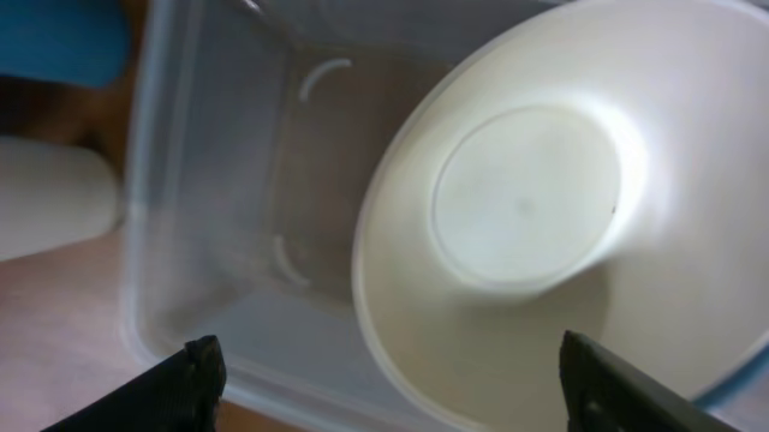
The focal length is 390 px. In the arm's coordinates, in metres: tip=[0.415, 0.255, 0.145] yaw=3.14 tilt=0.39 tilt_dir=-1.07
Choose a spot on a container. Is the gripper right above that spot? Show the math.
Container: at (284, 83)
Going straight down, the gripper lands at: (417, 274)
Offset right in the picture ≈ -0.093 m
Offset up in the picture ≈ 0.104 m
Picture right, in the arm's axes = (cos(yaw), sin(yaw)) = (cos(3.14), sin(3.14)) = (-1.000, 0.002)
Picture up, in the arm's axes = (-sin(yaw), cos(yaw)) = (-0.002, -1.000)
Move = offset right · picture right + offset up · picture up = -0.093 · (-1.000, 0.002) + 0.104 · (-0.002, -1.000) = (0.093, -0.104) m
Goal = tip + move = (0.415, 0.255) + (0.093, -0.104) = (0.508, 0.151) m
Distance to move = √(0.093² + (-0.104)²) = 0.140 m
Lined up (within 0.02 m)? 0.140 ≥ 0.02, so no
